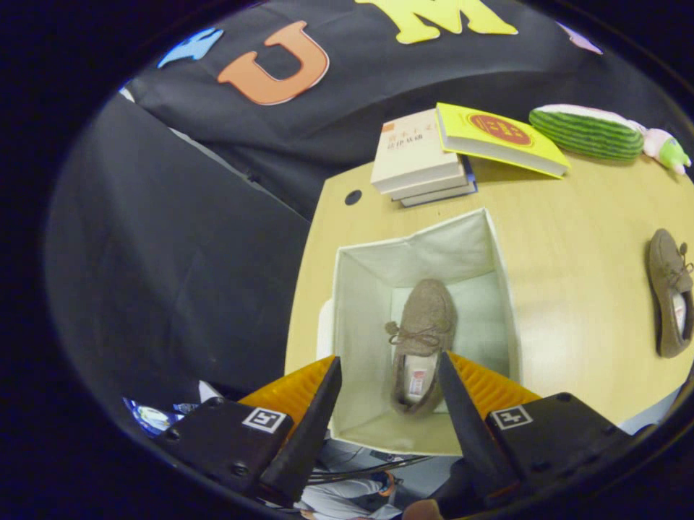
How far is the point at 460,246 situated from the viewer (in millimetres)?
261

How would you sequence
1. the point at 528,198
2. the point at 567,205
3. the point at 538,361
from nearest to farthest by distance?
1. the point at 538,361
2. the point at 567,205
3. the point at 528,198

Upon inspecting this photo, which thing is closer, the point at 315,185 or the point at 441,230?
the point at 441,230

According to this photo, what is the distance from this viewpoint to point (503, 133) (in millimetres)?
301

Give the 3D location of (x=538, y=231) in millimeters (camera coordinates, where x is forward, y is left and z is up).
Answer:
(300, -316, 61)

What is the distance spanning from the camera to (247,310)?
926mm

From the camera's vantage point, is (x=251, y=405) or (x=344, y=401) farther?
(x=344, y=401)

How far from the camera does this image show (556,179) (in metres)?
0.306

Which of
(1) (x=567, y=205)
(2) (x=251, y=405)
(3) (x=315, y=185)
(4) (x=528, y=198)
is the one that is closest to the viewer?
(2) (x=251, y=405)

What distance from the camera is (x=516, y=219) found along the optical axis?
1.101 ft

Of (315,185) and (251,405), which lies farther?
(315,185)

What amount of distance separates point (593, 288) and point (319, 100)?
75.2 centimetres

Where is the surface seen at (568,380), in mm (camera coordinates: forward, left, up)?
(169, -289, -189)

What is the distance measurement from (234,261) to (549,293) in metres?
0.975

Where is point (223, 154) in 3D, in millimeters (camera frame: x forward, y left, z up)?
(690, 467, 432)

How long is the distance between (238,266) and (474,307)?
2.814ft

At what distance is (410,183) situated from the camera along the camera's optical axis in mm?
399

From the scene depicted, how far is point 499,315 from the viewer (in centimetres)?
28.3

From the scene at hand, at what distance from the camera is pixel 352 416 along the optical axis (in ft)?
0.757

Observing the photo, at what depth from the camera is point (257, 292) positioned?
37.58 inches

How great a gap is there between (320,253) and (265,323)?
58.5 centimetres

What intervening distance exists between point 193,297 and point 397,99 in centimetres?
98.2
